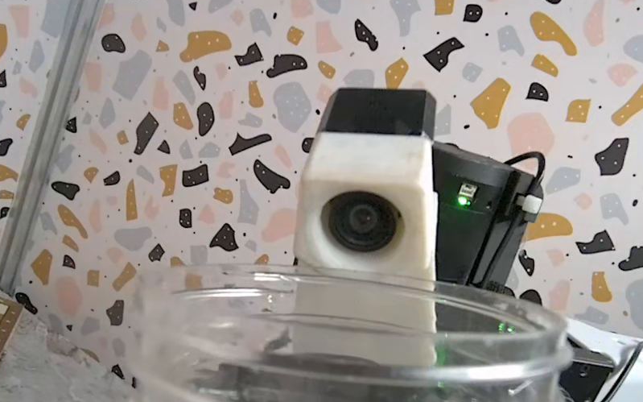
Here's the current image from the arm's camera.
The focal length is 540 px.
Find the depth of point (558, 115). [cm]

Roughly 70 centimetres

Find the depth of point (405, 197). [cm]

Roughly 13 centimetres

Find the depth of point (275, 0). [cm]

Roughly 77 centimetres

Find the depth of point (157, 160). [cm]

Roughly 79 centimetres

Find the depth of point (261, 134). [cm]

Roughly 77 centimetres

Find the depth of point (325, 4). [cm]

Roughly 76 centimetres

